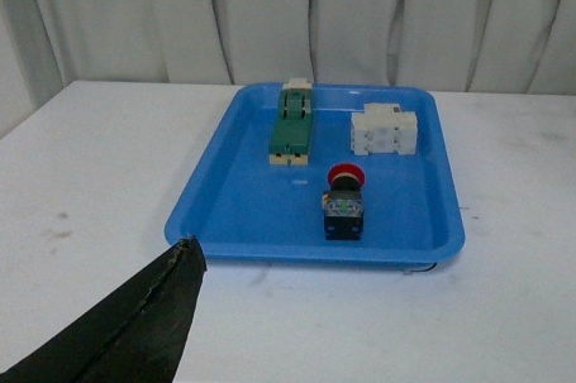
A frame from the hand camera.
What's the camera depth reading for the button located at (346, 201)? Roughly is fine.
0.48 m.

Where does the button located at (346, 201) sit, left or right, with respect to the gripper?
Left.

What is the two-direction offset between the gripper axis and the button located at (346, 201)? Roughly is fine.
Left by 0.02 m / down by 0.22 m.

